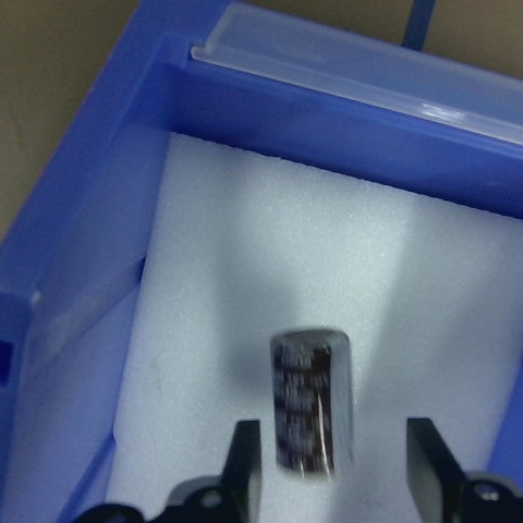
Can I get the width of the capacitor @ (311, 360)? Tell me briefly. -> About 2.9cm, judging by the image.
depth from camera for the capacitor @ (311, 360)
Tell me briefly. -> Estimated at 18.3cm.
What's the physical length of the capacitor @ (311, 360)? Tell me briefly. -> Probably 5.3cm.
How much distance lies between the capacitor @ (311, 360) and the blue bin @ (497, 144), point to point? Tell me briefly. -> About 10.1cm.
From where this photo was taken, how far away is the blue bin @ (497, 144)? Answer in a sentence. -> The blue bin @ (497, 144) sits about 17.6cm away.
